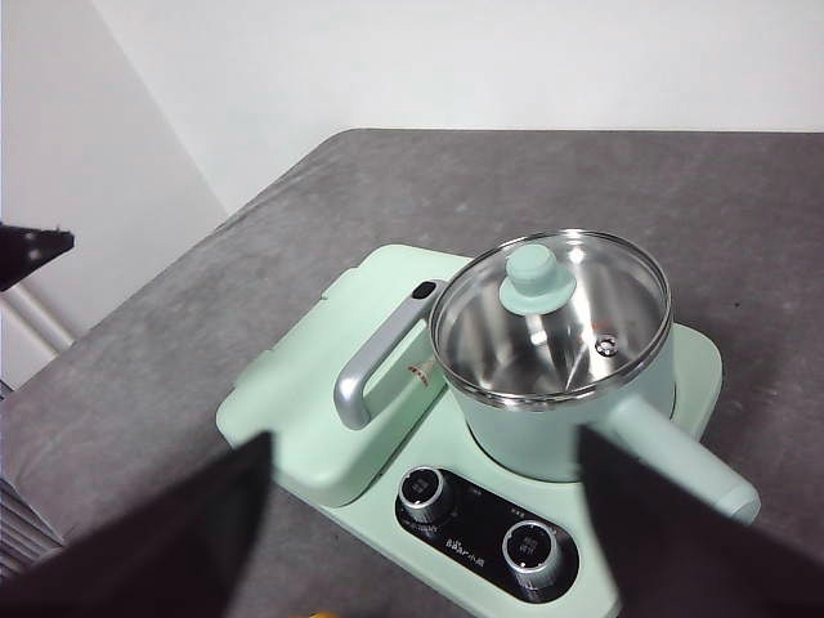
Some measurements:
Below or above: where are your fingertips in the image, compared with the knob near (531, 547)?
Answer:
The fingertips appear above the knob near (531, 547) in the image.
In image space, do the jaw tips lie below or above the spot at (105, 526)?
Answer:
In the picture, the jaw tips are above the spot at (105, 526).
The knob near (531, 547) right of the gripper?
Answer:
yes
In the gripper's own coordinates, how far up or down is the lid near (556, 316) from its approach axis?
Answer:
For the arm to point straight at the lid near (556, 316), its up/down shift in the gripper frame is 6.6 cm down.
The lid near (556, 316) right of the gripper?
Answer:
yes
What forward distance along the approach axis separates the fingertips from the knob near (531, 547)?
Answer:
Along the gripper's pointing direction, the knob near (531, 547) lies ahead of the fingertips by 16.5 cm.
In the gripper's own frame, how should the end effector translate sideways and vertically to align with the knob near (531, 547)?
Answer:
Aligning the claw with the knob near (531, 547) in the gripper frame takes 6.4 cm to the right and 18.5 cm down.
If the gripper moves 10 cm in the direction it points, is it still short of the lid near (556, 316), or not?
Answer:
yes
